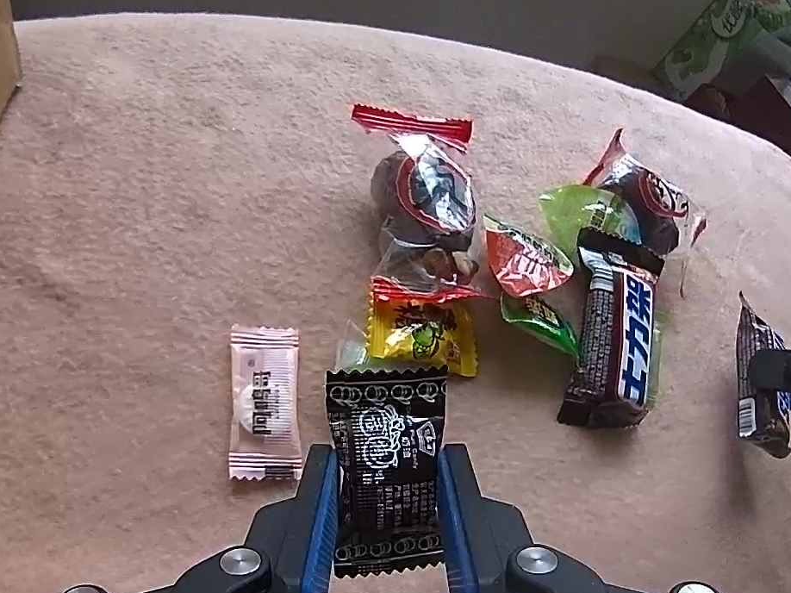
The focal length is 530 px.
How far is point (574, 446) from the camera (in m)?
0.19
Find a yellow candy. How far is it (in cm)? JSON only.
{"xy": [425, 338], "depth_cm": 17.2}
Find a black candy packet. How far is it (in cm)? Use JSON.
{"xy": [386, 471], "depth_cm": 11.7}
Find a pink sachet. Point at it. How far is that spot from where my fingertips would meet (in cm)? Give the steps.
Where the fingertips would meet: at (386, 463), depth ≈ 13.1 cm
Pink sachet: at (265, 407), depth ≈ 15.6 cm
Ahead = object depth − fingertip depth = 15.6 − 13.1 = 2.5 cm
Right of the fingertips ≈ -3.7 cm
Down from the fingertips ≈ -1.0 cm
Straight-line distance = √(ahead² + right² + down²) = √(2.5² + (-3.7)² + (-1.0)²) = 4.6 cm
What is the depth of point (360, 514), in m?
0.12
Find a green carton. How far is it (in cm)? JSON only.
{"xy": [726, 32], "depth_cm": 65.3}
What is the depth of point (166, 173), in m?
0.18
